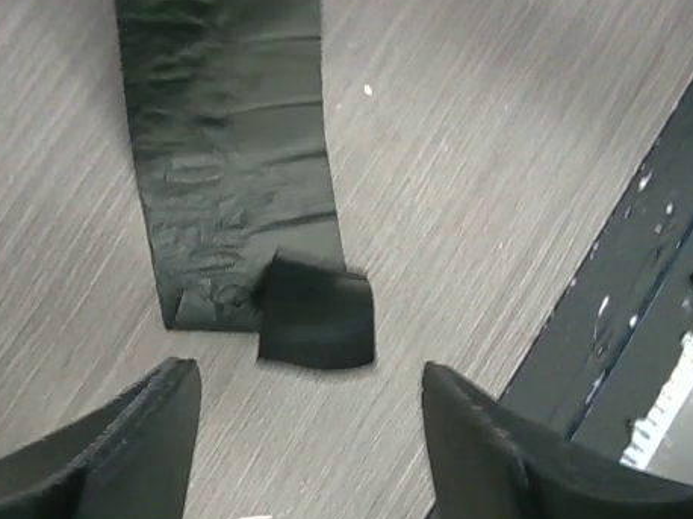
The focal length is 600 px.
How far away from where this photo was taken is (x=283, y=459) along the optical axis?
0.365 meters

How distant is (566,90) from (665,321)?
0.180 metres

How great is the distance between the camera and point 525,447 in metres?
0.089

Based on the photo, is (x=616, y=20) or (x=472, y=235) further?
(x=616, y=20)

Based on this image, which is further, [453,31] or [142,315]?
[453,31]

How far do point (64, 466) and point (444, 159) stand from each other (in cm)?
35.1

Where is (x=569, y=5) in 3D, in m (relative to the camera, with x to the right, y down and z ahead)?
(0.154, -0.175, 0.427)

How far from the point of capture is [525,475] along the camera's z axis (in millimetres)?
78

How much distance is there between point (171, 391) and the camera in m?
0.115

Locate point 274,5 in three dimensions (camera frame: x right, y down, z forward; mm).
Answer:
(-41, -144, 345)

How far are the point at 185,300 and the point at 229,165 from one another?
0.282 feet

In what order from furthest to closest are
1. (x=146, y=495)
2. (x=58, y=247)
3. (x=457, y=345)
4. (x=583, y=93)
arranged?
(x=583, y=93) → (x=457, y=345) → (x=58, y=247) → (x=146, y=495)

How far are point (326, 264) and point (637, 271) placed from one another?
0.753ft

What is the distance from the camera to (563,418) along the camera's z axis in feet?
1.358

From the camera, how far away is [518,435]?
0.095 metres

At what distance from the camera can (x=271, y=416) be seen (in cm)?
36.5

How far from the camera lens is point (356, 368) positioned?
0.372 meters
